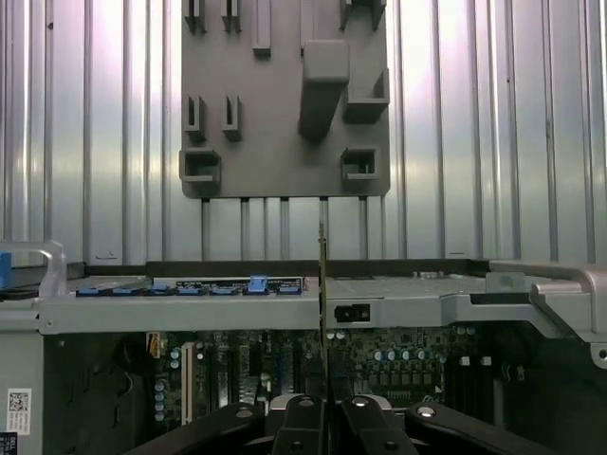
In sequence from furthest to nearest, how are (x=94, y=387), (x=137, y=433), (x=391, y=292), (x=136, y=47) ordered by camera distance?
(x=136, y=47)
(x=137, y=433)
(x=94, y=387)
(x=391, y=292)

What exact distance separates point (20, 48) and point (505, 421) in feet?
1.970

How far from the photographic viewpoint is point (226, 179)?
373 millimetres

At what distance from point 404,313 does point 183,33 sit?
1.143 ft

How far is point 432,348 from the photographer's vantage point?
358mm

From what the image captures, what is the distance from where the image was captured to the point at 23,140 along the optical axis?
0.376 m

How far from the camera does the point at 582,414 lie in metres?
0.244

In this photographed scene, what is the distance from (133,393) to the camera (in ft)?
1.065

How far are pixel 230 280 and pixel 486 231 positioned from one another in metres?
0.261

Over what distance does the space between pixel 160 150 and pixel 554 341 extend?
0.384 m

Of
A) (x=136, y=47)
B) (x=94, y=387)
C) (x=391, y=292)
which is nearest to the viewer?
(x=391, y=292)

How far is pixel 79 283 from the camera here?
30.5cm

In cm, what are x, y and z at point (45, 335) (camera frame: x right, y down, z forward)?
(-14.4, 5.8, 20.8)

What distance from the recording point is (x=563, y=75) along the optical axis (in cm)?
39.3

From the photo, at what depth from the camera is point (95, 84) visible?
1.247 ft

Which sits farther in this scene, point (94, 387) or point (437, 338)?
point (437, 338)

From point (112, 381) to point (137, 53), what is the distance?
315 mm

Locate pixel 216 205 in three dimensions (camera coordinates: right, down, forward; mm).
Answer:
(-87, -27, 378)

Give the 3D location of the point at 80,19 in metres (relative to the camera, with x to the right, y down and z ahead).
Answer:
(-0.230, -0.220, 0.383)

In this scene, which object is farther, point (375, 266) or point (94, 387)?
point (375, 266)

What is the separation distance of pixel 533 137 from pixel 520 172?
0.040 metres

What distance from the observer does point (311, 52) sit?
0.238m
